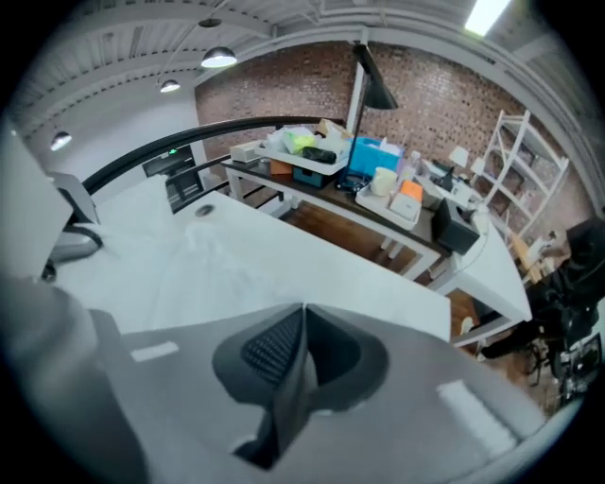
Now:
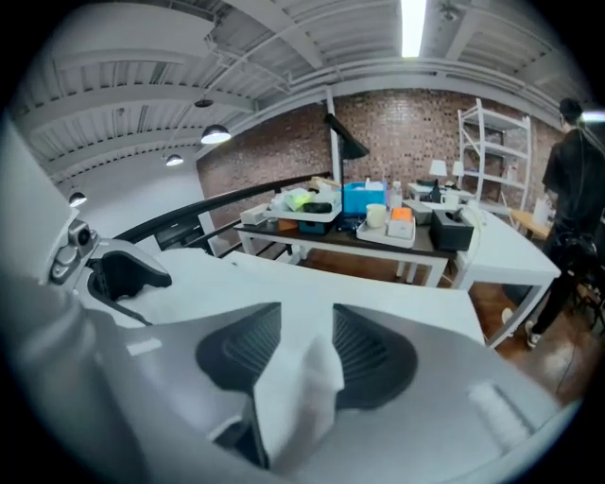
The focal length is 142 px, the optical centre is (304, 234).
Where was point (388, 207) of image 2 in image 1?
[398, 177]
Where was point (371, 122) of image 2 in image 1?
[405, 81]
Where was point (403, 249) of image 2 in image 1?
[400, 228]
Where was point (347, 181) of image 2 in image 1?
[360, 134]
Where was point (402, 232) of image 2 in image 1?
[406, 210]
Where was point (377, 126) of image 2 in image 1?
[410, 87]
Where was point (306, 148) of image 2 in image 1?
[323, 88]
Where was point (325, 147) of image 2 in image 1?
[345, 92]
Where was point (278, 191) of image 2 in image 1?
[279, 127]
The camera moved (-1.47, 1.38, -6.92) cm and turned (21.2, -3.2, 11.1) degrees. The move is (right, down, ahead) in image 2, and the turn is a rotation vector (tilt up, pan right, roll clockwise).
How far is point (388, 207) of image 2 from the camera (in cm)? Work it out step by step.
Same point in image 1: (398, 177)
Lens distortion: too large to triangulate
Depth: about 77.9 cm
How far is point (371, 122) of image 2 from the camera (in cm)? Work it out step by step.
Same point in image 1: (405, 81)
Lens distortion: too large to triangulate
Depth: about 184.8 cm
